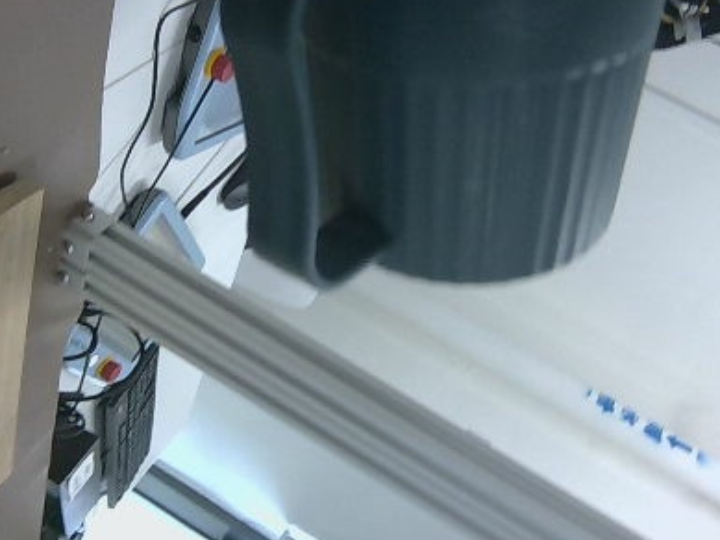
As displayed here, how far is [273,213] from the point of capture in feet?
0.576

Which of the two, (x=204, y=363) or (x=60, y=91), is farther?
(x=204, y=363)

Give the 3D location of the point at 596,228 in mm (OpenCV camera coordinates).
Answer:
(60, -11, 226)

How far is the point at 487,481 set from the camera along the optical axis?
0.537 metres

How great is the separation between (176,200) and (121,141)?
21.3 centimetres

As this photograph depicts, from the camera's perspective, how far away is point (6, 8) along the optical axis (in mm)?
400

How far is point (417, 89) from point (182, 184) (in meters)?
0.893

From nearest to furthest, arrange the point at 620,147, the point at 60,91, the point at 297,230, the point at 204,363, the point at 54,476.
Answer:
the point at 297,230
the point at 620,147
the point at 60,91
the point at 204,363
the point at 54,476

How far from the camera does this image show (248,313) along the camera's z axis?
1.853 feet

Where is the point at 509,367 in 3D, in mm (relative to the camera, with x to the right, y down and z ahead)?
(468, 305, 2766)

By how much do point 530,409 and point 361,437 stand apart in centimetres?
227.5

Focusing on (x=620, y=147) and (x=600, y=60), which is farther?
(x=620, y=147)

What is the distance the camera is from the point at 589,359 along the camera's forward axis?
9.075ft

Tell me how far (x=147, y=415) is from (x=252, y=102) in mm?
1361

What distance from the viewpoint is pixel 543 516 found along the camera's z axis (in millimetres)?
531

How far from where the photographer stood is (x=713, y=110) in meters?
2.300

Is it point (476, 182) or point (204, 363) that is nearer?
point (476, 182)

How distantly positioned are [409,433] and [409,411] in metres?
0.014

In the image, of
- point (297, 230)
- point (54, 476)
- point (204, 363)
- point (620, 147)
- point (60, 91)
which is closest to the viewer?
point (297, 230)

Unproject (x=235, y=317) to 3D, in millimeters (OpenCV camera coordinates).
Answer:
(-81, 31, 561)

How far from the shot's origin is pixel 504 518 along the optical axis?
0.539 metres

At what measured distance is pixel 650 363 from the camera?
269.9cm

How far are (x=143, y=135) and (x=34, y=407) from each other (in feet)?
1.022
